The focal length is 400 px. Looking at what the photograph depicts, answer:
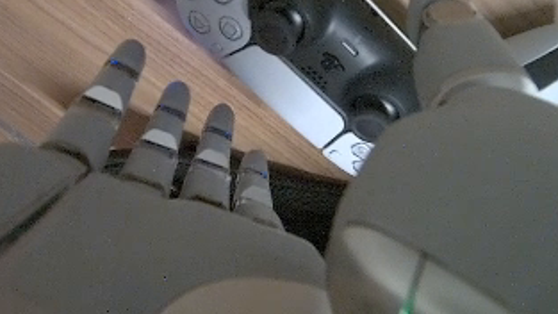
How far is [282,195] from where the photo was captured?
0.934ft

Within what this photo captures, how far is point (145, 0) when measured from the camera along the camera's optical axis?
0.221 metres

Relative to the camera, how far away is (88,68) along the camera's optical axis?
11.13 inches

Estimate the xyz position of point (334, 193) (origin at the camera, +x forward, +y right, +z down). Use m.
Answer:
(0.271, 0.036, 0.021)

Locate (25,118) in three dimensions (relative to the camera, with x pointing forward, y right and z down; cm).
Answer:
(36.9, -24.5, -3.5)

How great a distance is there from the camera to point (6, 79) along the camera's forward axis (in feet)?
1.093

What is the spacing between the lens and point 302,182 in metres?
0.279

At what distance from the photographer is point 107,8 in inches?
9.20

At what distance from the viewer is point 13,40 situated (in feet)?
0.949

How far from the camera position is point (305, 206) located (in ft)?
0.928

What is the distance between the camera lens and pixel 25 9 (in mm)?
259

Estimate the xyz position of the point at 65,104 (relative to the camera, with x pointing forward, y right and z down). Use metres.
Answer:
(0.327, -0.183, -0.042)
